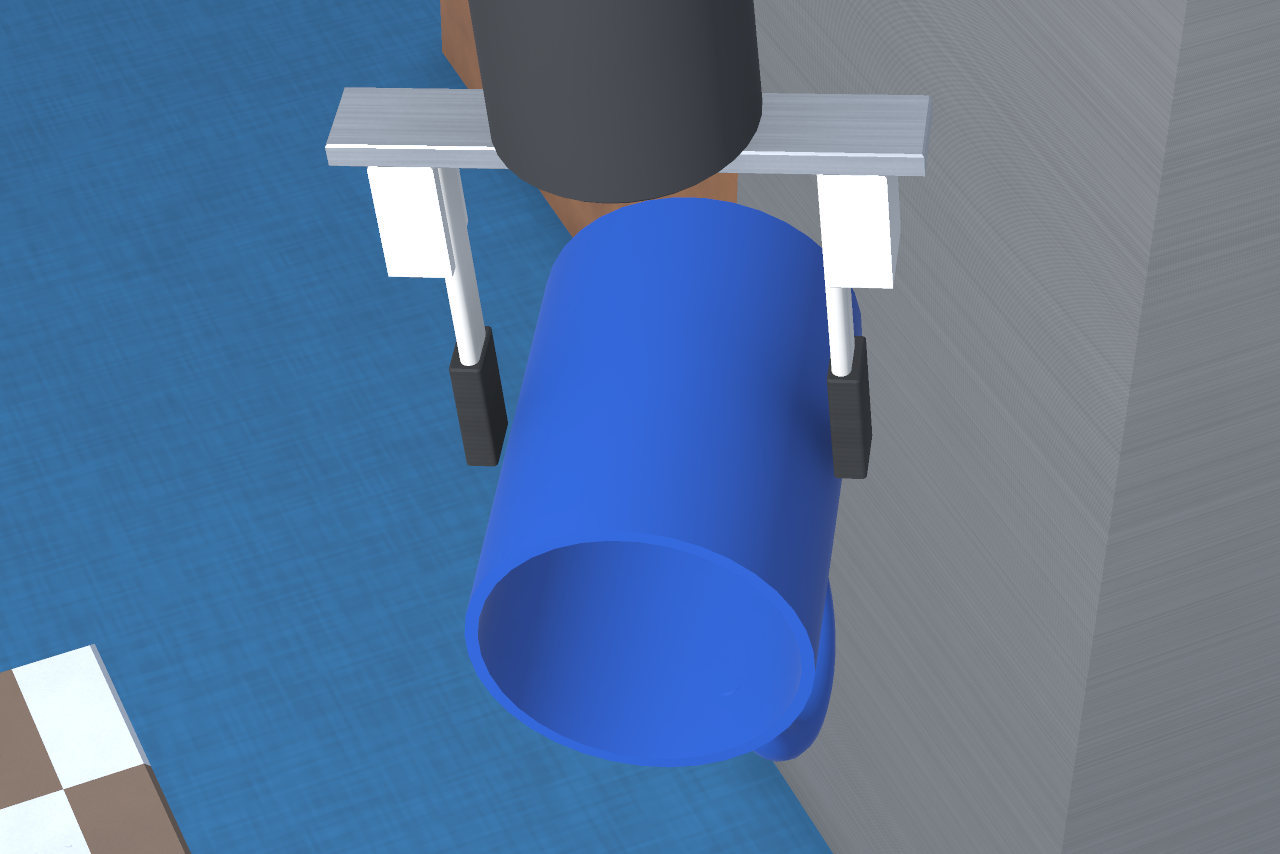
**Of the spot at (914, 630) and the mug at pixel (681, 457), which lies nearer to the camera?**
mug at pixel (681, 457)

**What's the camera's distance to the spot at (850, 429), in feet? Digits only.**
2.4

**Compared to the spot at (825, 635), how much farther from the lens is the spot at (50, 520), in feet? Digits only.**
4.4

**So how far is the mug at pixel (681, 457) from the spot at (355, 171), in feet? Digits only.**
5.7

**So how far away from us is the spot at (355, 171) in this picture, in feet? Digits only.**
7.9

**From the spot at (335, 3), how far is the spot at (850, 429), in feet? Digits only.**
6.3

**Need to know the nearer one: the spot at (335, 3) or the spot at (818, 699).**
spot at (818, 699)

